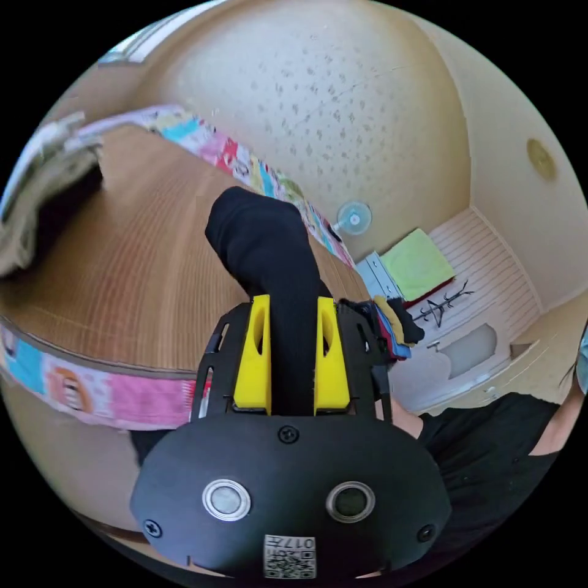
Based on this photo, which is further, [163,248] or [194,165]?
[194,165]

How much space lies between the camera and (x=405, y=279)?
2091 millimetres

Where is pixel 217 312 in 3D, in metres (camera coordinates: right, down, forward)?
(-0.139, 0.022, 0.281)

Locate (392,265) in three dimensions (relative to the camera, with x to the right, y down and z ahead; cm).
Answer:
(135.4, -48.8, 223.7)

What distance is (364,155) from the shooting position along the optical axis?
1174 mm

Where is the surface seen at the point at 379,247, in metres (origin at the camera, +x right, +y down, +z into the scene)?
(1.202, -0.763, 2.318)

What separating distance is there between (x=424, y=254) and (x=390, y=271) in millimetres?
563

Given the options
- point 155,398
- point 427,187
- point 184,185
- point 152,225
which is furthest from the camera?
point 427,187

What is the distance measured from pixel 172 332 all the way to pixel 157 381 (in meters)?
0.074

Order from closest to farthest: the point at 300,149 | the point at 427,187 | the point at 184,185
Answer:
the point at 184,185 < the point at 300,149 < the point at 427,187

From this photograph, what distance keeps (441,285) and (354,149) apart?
200.4 centimetres

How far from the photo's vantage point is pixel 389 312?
0.757 m

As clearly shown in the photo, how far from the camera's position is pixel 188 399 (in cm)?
18.5

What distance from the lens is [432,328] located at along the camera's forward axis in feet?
6.273

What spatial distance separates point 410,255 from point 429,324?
0.992 m

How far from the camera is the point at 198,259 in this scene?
0.972 feet

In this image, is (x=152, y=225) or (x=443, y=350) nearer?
(x=152, y=225)

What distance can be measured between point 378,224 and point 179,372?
7.744 feet

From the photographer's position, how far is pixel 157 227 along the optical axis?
0.245 m

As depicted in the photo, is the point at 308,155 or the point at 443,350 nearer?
the point at 308,155

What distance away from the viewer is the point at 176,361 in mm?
194

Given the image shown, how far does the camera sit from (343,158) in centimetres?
118.7

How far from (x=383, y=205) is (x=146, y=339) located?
2.258 meters
